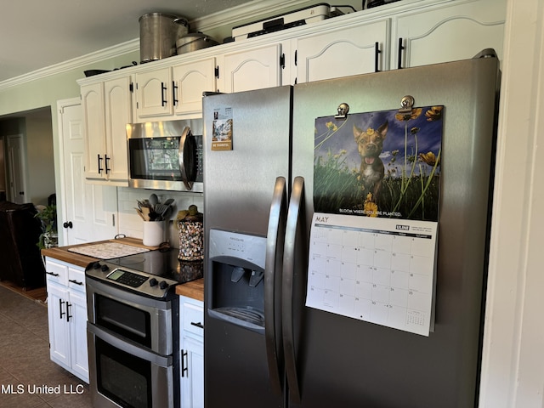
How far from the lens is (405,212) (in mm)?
986

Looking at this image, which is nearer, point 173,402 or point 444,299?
point 444,299

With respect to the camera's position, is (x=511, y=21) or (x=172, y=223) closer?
(x=511, y=21)

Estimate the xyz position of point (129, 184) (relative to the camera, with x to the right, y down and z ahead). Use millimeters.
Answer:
(-978, -131, 2537)

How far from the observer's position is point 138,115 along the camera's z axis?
2484 mm

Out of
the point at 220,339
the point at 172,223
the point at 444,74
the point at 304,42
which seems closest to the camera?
the point at 444,74

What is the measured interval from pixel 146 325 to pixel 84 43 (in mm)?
2467

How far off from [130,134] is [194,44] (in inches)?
28.5

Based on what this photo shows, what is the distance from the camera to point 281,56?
5.87ft

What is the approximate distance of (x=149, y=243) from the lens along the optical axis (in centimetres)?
273

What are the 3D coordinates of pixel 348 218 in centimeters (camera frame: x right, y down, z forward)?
(22, 4, 107)

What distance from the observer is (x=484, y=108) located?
0.88 metres

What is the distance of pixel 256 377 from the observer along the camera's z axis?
135 cm

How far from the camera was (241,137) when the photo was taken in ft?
4.35

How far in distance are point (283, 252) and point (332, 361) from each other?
1.21ft

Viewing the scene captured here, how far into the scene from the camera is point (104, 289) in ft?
6.86

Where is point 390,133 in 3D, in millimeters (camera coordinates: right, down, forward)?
(321, -192, 998)

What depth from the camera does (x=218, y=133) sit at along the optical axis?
55.0 inches

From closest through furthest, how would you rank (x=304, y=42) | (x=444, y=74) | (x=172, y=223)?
(x=444, y=74)
(x=304, y=42)
(x=172, y=223)

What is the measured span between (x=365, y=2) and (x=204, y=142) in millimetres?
966

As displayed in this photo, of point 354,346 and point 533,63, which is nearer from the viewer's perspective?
point 533,63

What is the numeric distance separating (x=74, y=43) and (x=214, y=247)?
2.65 meters

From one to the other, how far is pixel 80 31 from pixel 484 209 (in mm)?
3015
